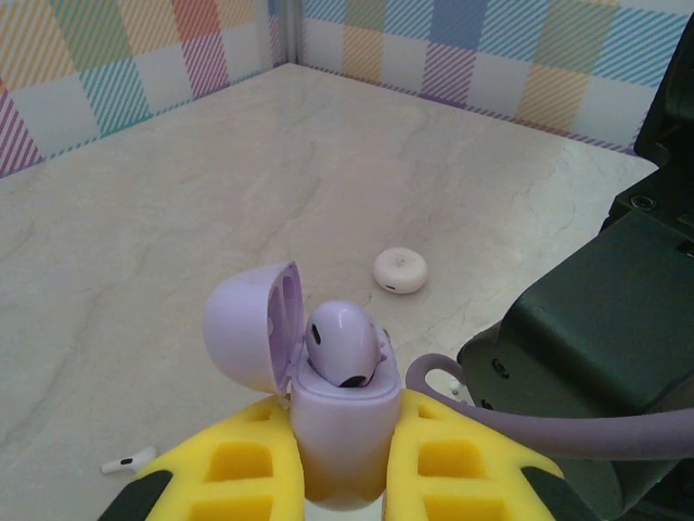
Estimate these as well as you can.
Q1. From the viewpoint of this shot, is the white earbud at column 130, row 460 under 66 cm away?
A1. yes

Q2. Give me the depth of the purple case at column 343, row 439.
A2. 6.8 cm

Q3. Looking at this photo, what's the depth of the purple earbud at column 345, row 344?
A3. 7.3 cm

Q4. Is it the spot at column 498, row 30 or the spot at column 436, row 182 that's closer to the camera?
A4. the spot at column 436, row 182

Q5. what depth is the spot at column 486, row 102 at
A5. 72.7 cm

